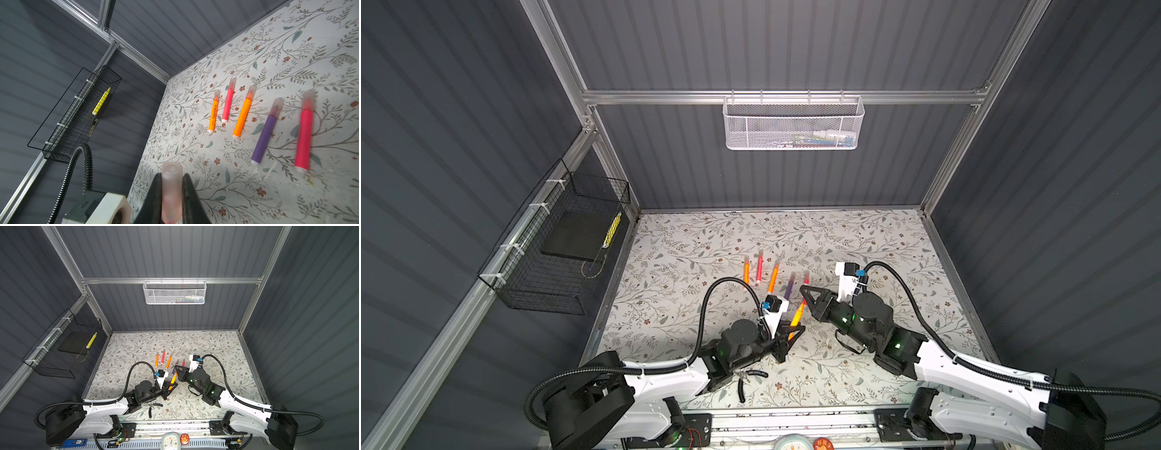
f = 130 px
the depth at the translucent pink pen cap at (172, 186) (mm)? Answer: Roughly 80 mm from the viewpoint.
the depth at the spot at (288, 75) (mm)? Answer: Roughly 275 mm from the viewpoint.
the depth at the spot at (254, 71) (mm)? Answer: Roughly 347 mm from the viewpoint.
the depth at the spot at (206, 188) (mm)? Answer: Roughly 308 mm from the viewpoint.
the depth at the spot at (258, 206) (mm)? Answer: Roughly 221 mm from the viewpoint.
